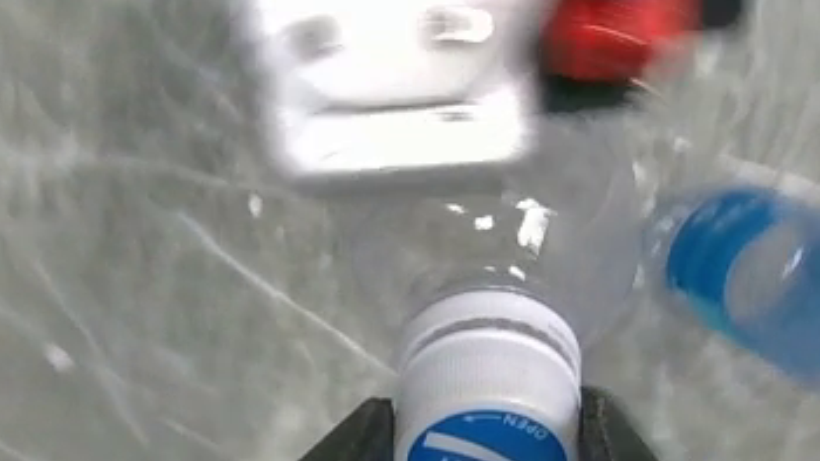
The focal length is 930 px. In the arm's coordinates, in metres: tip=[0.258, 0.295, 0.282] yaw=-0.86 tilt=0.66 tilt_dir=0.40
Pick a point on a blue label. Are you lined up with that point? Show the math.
Blue label: at (818, 296)
Spot straight below the gripper: (486, 420)
Error right in the image ~ 0.135 m
Error up in the image ~ -0.018 m, ignoring height (the point only appears above the landing spot because of the viewpoint)
Image right, in the arm's axes = (cos(yaw), sin(yaw)) = (cos(-0.86), sin(-0.86)) = (0.652, -0.758)
Image up, in the arm's axes = (-sin(yaw), cos(yaw)) = (0.758, 0.652)
Move = error right * image right + error up * image up = 0.135 * (0.652, -0.758) + (-0.018) * (0.758, 0.652) = (0.074, -0.114) m
Target = tip + move = (0.258, 0.295) + (0.074, -0.114) = (0.332, 0.181) m
Distance to move = sqrt(0.074**2 + (-0.114)**2) = 0.136 m
Lined up (within 0.02 m)? 0.136 >= 0.02, so no
